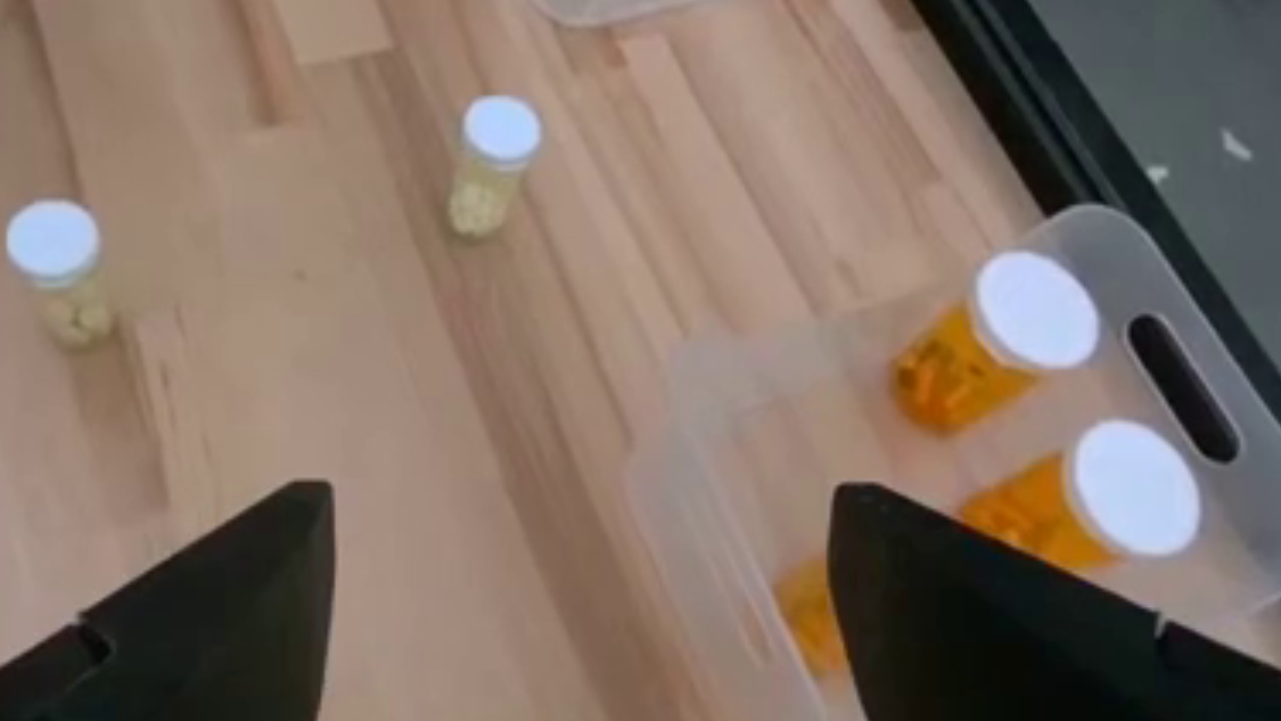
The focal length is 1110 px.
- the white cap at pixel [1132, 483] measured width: 4.5 cm
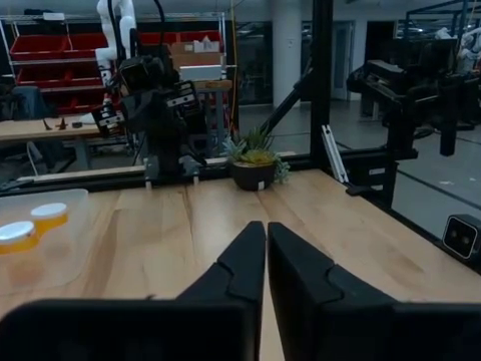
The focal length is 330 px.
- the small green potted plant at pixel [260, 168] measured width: 9.6 cm
